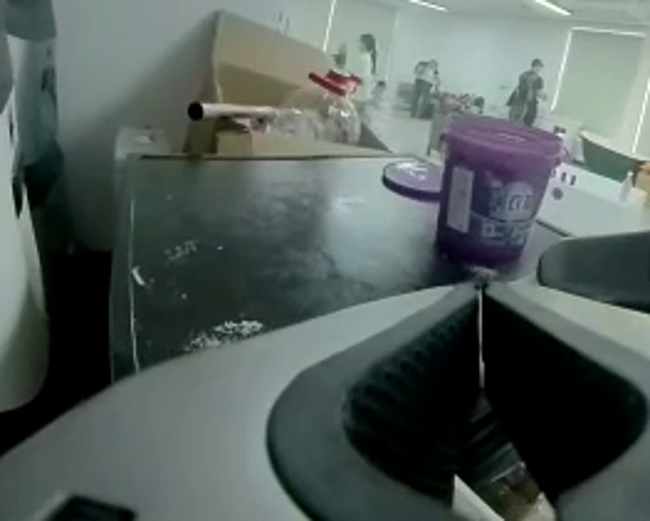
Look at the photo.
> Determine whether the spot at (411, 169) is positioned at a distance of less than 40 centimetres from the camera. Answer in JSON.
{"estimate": false}
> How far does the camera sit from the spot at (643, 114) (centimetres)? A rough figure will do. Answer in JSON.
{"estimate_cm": 287}
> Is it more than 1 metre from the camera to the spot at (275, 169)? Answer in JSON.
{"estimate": false}
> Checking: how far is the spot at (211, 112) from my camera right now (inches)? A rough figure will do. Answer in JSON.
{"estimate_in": 31}
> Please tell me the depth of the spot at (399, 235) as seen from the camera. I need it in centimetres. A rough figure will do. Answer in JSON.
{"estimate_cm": 50}
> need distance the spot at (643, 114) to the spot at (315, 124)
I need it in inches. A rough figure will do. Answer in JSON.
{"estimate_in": 160}
